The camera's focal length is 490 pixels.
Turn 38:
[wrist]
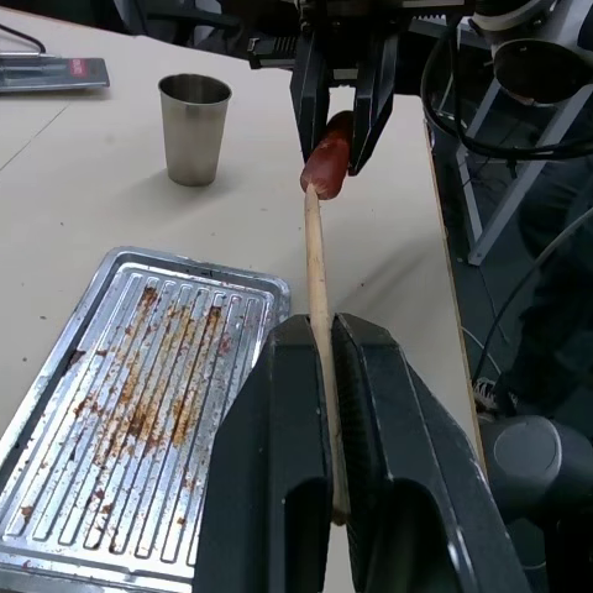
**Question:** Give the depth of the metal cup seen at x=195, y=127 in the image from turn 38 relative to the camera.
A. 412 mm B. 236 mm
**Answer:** A

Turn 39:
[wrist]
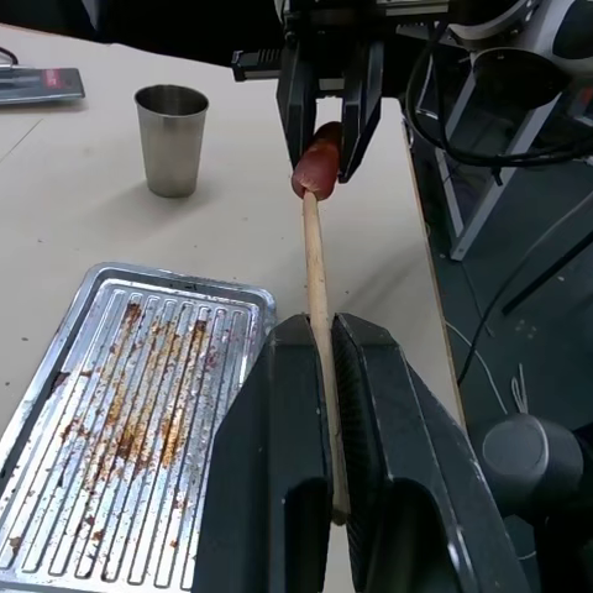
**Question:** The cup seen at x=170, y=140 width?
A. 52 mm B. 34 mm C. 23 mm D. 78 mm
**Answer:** A

